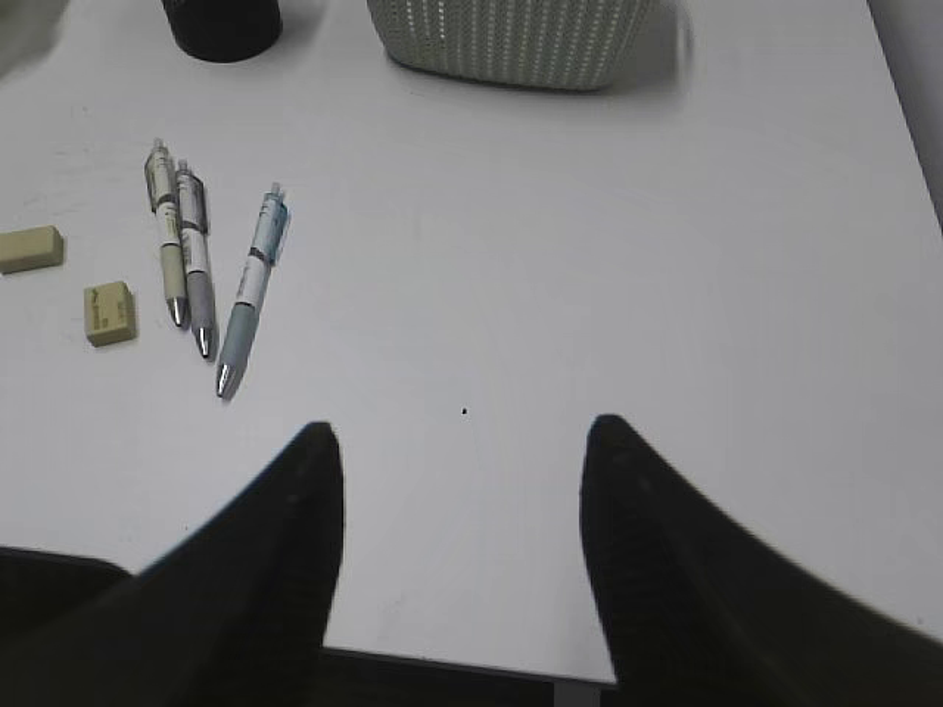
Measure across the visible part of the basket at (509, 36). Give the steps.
Actual size ≈ 16.4 cm
Edges: (383, 46), (632, 46)
Size in the image = 632 - 383 = 249 px
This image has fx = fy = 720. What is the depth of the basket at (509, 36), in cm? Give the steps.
Distance from the camera = focal length × actual size / size in the image = 720 × 16.4 / 249 = 47.4 cm
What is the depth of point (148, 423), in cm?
35.0
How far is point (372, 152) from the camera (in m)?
0.454
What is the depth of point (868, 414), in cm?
36.4
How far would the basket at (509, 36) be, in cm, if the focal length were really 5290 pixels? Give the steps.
Distance from the camera = focal length × actual size / size in the image = 5290 × 16.4 / 249 = 348.4 cm
